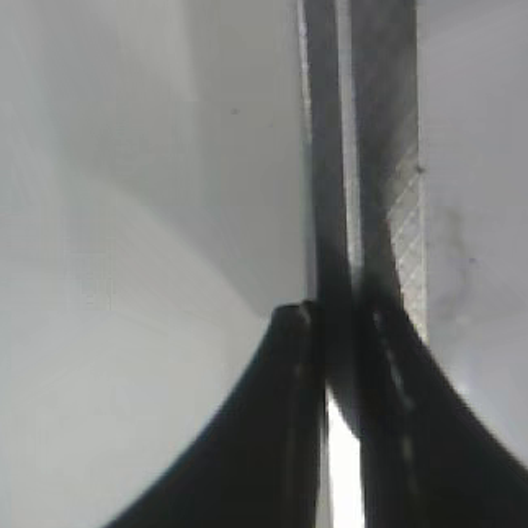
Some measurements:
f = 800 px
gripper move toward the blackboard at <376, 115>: Right 1 centimeter, up 3 centimeters, forward 2 centimeters.
